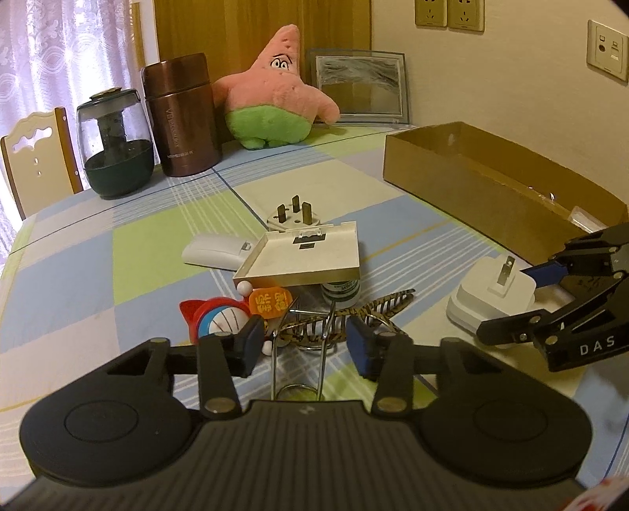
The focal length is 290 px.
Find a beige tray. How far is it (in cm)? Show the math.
Pixel: (295, 256)
Edges: (244, 262), (358, 250)
Span in pixels = sqrt((358 - 244)**2 + (262 - 250)**2) = 115 px
Real span ~ 8.9 cm
Distance = focal length * real span / span in pixels = 290 * 8.9 / 115 = 22.4 cm
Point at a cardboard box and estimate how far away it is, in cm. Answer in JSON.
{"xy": [499, 187], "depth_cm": 24.5}
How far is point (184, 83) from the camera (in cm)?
36.8
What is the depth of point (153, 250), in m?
0.290
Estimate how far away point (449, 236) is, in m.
0.290
